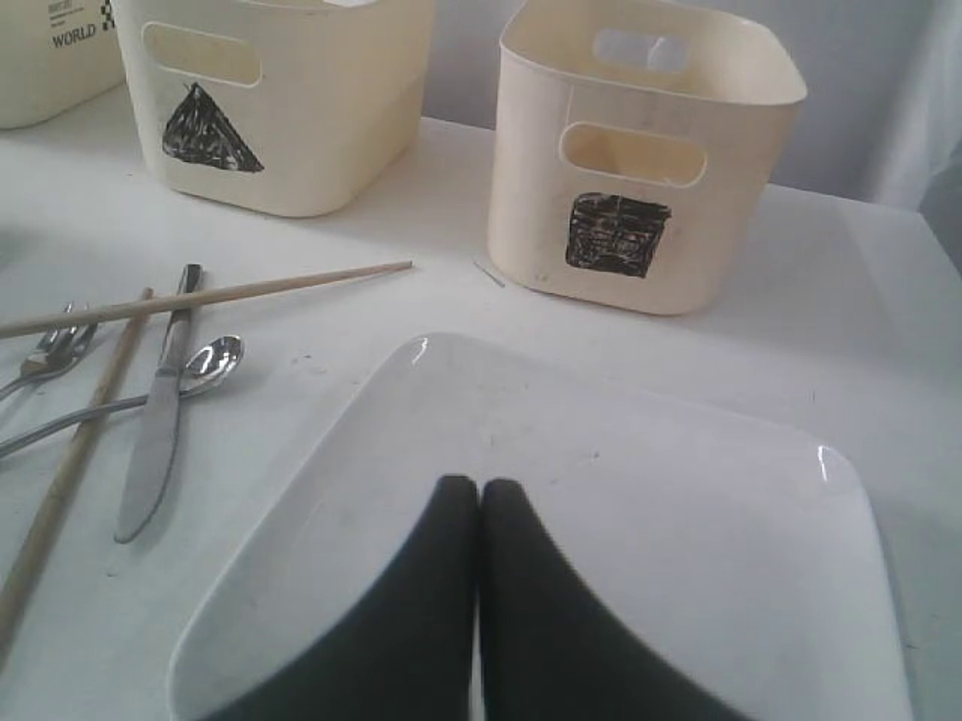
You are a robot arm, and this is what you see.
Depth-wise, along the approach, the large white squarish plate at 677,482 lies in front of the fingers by 0.21 metres.
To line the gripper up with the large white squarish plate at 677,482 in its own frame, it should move 0.10 metres to the right and 0.12 metres down.
